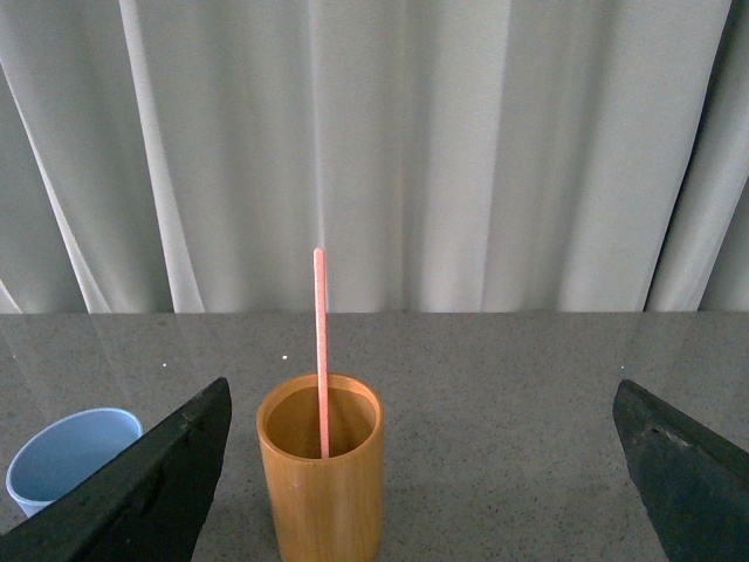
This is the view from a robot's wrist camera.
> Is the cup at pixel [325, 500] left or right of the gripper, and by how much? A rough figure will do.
left: 4 centimetres
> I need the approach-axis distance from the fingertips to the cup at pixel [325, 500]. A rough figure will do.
10 centimetres
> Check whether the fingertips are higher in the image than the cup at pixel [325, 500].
yes
